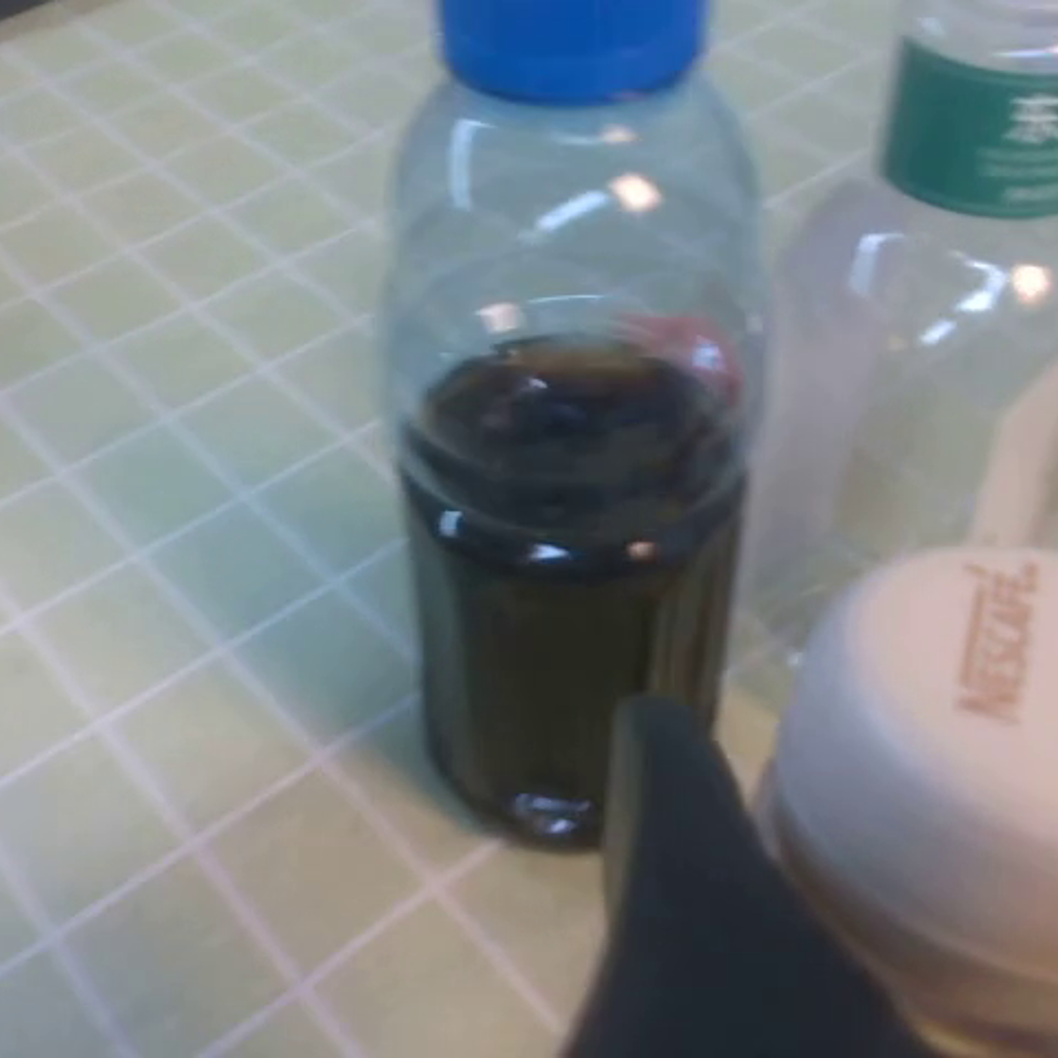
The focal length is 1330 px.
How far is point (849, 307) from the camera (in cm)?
25.5
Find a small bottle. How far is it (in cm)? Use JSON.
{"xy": [574, 320], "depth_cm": 22.4}
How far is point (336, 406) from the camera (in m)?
0.43
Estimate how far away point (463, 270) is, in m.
0.22
